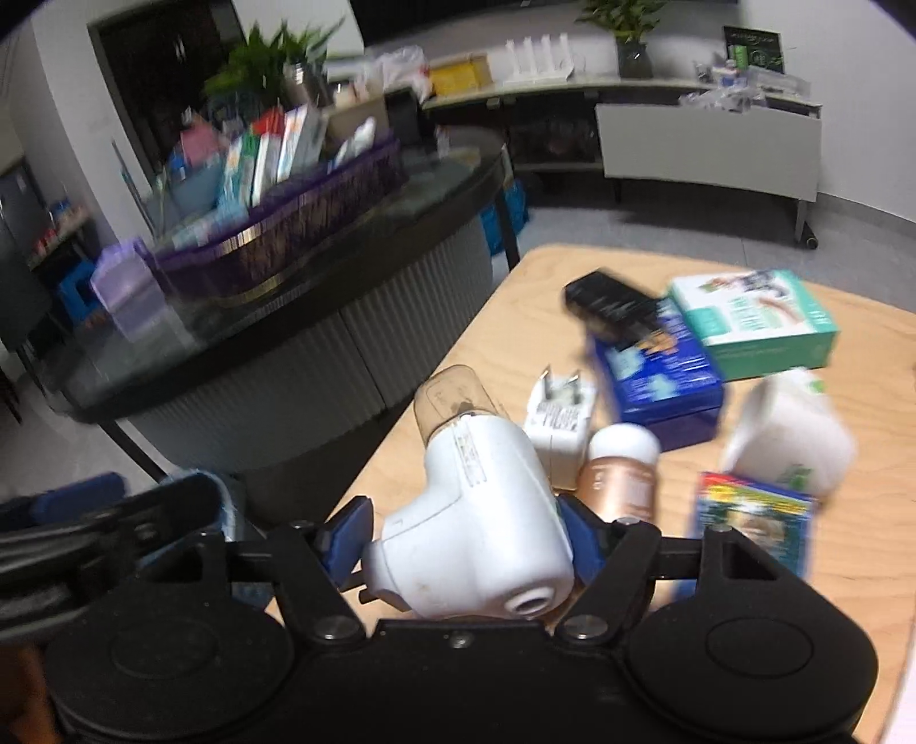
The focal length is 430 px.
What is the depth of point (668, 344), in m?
0.204
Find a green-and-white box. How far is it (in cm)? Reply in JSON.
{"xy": [756, 320], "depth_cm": 20.3}
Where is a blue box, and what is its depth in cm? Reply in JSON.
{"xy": [659, 372], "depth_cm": 19.3}
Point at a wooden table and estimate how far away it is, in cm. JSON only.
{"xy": [516, 320], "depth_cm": 30.6}
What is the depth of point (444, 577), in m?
0.105
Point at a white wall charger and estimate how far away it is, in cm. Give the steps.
Location: (561, 412)
Edges: (524, 420), (590, 435)
Apparent size = sqrt((590 - 524)^2 + (435 - 420)^2) = 68 px
Physical size: about 2.9 cm
Distance from the camera = focal length * physical size / apparent size = 430 * 2.9 / 68 = 18.3 cm
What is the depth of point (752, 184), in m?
0.807
